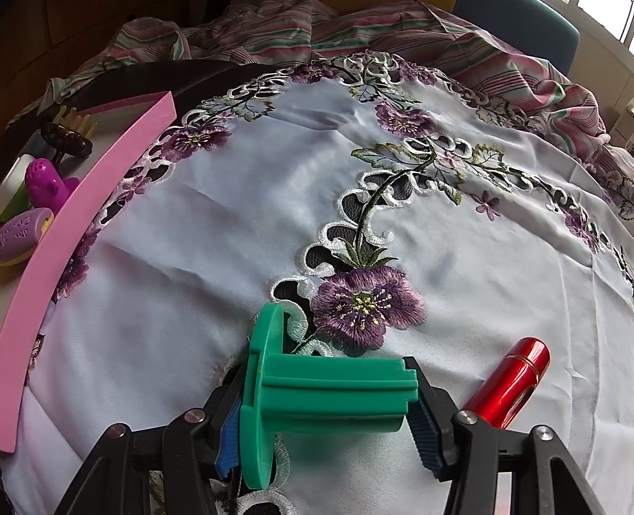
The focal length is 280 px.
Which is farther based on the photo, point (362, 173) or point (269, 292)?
point (362, 173)

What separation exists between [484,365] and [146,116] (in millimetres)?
288

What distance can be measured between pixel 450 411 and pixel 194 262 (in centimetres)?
13.6

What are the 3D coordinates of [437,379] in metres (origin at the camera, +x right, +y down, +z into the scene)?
(0.059, 0.059, 0.119)

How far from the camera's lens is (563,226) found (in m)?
0.201

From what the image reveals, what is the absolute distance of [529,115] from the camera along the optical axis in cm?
29.5

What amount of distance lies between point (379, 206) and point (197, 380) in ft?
0.483

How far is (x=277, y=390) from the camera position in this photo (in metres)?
0.085

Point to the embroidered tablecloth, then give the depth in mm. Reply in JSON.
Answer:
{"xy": [208, 260], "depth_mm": 142}

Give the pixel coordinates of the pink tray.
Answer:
(62, 246)

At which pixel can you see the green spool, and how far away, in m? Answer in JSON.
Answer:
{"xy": [323, 393], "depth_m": 0.084}

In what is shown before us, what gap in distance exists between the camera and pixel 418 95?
0.990 ft

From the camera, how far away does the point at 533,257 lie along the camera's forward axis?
0.175 meters

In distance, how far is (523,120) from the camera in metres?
0.296

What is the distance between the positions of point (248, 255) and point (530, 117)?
431 mm

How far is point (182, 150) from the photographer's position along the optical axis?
0.640ft

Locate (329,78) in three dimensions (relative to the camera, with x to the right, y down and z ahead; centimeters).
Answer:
(1.2, -21.8, 29.2)

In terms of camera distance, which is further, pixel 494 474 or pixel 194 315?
pixel 194 315

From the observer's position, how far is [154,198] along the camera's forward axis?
0.164 metres

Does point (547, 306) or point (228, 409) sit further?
point (547, 306)
